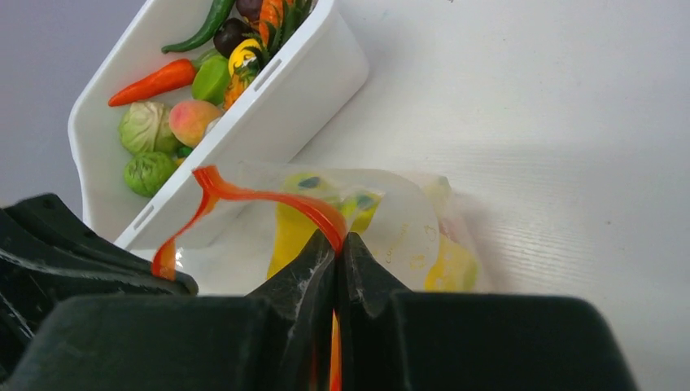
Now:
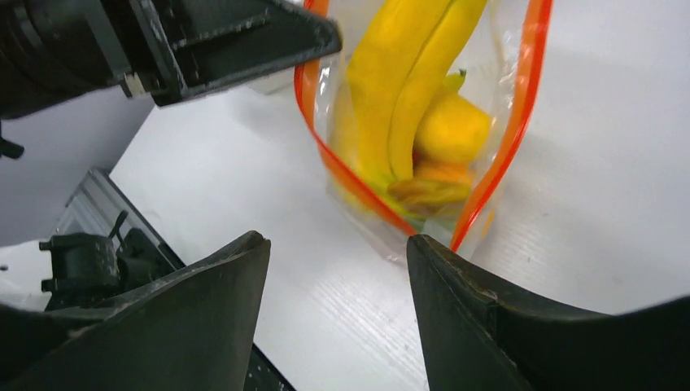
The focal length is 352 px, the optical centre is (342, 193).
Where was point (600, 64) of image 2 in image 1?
[475, 126]
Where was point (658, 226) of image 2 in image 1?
[589, 267]
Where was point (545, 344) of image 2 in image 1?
on the gripper
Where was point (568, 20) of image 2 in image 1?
[433, 96]
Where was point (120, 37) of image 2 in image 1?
moved
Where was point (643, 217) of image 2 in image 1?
[572, 262]
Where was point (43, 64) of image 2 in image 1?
out of view
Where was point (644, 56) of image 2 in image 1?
[507, 108]
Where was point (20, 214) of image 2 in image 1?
out of view
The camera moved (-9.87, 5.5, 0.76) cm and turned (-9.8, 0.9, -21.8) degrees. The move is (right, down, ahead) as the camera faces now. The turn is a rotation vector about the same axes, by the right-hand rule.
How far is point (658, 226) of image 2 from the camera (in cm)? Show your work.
Match in image 1: (589, 267)
Lens distortion: small
Without the rotation = (589, 267) rotated by (9.8, -0.9, 21.8) degrees = (539, 287)
Shift in x = 539 - 658 = -119 px
Pixels from centre = 539 - 342 = 197 px
Depth = (focal length · move right - pixels from centre · move ahead) / shift = (352 · (-9.87) - 197 · 0.76) / (-119) = (-3474.24 - 149.72) / (-119) = -3623.96 / (-119) = 30.5 cm
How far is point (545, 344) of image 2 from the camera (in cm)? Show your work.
Match in image 1: it moves with the camera, so can't triangulate
Depth ≈ 5.1 cm
